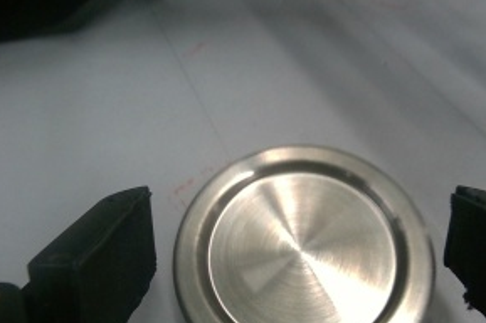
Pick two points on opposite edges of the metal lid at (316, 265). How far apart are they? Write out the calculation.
Actual span: about 6.9 cm
Opposite edges: (175, 265), (433, 265)
Apparent span = 433 - 175 = 258 px
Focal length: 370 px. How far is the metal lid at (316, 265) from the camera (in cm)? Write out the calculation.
Distance from the camera = focal length * actual span / apparent span = 370 * 6.9 / 258 = 9.9 cm
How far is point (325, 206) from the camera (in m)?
0.109
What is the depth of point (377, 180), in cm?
11.1
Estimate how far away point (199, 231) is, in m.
0.107
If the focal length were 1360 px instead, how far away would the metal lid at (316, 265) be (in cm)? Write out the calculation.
Distance from the camera = focal length * actual span / apparent span = 1360 * 6.9 / 258 = 36.4 cm
